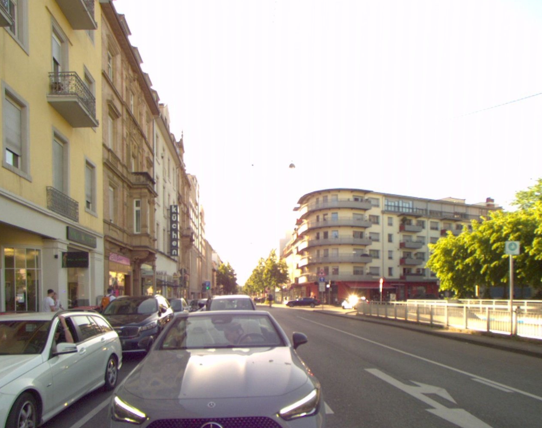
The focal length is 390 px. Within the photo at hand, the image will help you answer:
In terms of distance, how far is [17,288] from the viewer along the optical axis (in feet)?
47.9

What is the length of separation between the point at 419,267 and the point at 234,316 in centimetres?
6486

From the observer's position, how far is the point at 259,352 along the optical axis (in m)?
5.13

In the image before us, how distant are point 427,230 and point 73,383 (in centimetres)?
7341

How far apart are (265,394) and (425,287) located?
239 feet

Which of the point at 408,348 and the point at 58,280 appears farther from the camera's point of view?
the point at 58,280

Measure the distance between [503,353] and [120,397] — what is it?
467 inches

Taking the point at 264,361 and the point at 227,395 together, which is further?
the point at 264,361

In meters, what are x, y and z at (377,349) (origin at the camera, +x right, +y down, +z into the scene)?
(3.16, 4.04, 11.34)

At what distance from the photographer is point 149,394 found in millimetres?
2972

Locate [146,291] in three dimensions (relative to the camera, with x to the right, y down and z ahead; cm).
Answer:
(-876, 533, 2621)

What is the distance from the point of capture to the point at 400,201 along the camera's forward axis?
2734 inches

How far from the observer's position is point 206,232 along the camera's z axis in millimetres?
80203

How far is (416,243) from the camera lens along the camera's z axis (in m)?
68.0

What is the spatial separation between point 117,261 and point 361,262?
4858cm

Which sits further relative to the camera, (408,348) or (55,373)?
(408,348)

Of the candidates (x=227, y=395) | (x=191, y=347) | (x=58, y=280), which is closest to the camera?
(x=227, y=395)

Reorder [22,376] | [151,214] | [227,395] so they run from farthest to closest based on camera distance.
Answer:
[151,214] > [22,376] > [227,395]

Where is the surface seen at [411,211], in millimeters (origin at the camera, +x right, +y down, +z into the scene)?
(23777, 67, 70349)

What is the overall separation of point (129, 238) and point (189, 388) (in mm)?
21670

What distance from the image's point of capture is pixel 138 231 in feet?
83.0

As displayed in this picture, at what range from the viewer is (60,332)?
516cm

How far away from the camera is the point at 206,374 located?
3428 millimetres
